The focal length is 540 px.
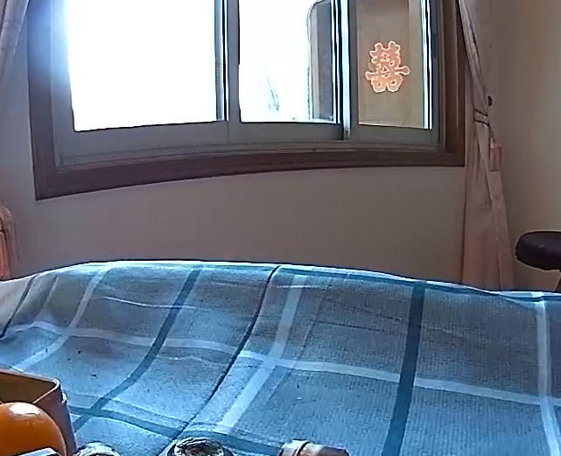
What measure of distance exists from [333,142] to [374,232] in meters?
0.38

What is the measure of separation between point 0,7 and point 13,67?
16.8cm

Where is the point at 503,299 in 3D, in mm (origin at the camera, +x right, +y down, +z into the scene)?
(181, 52, 409)

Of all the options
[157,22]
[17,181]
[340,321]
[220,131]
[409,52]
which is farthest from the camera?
[409,52]

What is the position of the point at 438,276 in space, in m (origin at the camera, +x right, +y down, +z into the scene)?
(0.698, 0.198, 2.314)

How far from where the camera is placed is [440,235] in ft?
7.53

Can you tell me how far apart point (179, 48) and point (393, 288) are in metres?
1.29

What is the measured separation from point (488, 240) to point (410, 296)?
6.745 feet

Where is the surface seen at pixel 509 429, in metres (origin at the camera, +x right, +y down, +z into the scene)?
(0.150, 0.125, 0.308)

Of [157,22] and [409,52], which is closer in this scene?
[157,22]

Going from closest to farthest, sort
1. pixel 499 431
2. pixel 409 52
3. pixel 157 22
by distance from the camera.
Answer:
pixel 499 431, pixel 157 22, pixel 409 52

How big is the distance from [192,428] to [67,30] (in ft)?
3.85

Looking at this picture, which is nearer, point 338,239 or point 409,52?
point 338,239

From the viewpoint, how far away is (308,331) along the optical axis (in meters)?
0.42

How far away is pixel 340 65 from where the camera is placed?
191.5 centimetres

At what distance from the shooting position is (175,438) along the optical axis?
0.31 meters

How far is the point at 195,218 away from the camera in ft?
4.89

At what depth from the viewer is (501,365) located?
1.201 feet

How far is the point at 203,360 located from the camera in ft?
1.32

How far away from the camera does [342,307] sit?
0.43 metres

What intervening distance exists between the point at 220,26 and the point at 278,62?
0.916 ft

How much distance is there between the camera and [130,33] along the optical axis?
1.40 meters
